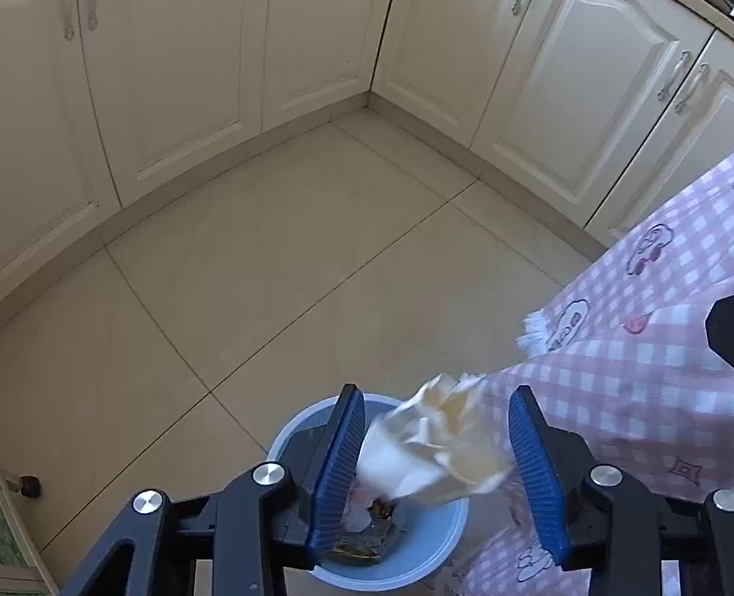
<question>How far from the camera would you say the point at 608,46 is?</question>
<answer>69.8 centimeters</answer>
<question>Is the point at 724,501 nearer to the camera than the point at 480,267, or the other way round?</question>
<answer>the point at 724,501</answer>
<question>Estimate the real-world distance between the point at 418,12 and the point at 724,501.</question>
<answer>125.5 centimeters</answer>
